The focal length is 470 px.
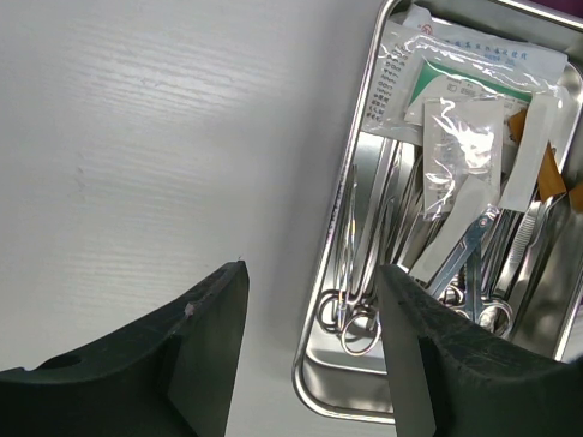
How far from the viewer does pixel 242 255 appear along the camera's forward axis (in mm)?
283

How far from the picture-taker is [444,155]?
26.5cm

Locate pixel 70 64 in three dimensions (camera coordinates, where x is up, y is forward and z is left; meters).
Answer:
(0.081, 0.254, 0.115)

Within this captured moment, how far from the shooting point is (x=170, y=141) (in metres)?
0.267

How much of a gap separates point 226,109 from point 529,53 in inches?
6.99

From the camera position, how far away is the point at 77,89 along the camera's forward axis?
0.843ft

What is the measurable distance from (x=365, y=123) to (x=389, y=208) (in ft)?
0.174

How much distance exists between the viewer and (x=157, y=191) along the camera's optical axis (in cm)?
27.1

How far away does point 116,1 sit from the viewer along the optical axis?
0.820 ft

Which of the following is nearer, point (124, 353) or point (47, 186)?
point (124, 353)

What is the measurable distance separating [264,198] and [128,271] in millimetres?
89

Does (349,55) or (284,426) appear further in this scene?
(284,426)

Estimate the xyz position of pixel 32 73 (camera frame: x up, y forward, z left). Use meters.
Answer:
(0.075, 0.253, 0.134)

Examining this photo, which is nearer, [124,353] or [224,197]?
[124,353]

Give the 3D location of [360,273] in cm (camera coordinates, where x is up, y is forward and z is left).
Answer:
(-3.4, 28.9, -4.3)

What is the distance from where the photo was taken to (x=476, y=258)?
285 mm

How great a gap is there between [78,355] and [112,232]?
8.01 inches

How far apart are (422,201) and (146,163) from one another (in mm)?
160

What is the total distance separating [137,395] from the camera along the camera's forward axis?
0.068 metres

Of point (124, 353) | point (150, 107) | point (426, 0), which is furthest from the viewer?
point (150, 107)

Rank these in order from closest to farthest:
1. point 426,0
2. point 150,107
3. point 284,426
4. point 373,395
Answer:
point 426,0, point 150,107, point 373,395, point 284,426

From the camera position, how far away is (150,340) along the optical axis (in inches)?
3.45

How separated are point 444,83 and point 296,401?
0.713 ft
